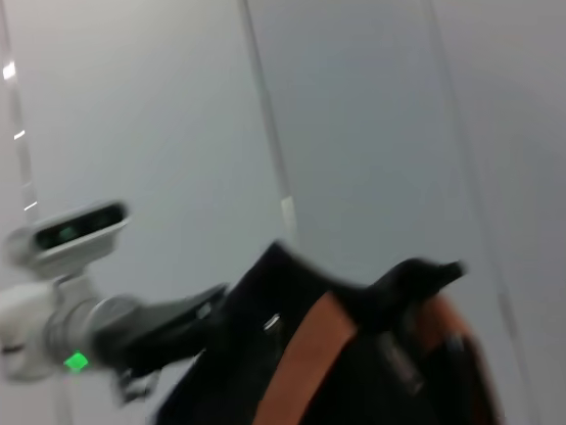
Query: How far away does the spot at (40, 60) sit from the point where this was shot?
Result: Its depth is about 87.1 cm.
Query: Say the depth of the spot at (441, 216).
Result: 72.6 cm from the camera.
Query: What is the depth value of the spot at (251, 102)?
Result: It's about 93.9 cm away.
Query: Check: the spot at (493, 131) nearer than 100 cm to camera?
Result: yes
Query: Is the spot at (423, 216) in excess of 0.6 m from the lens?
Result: yes
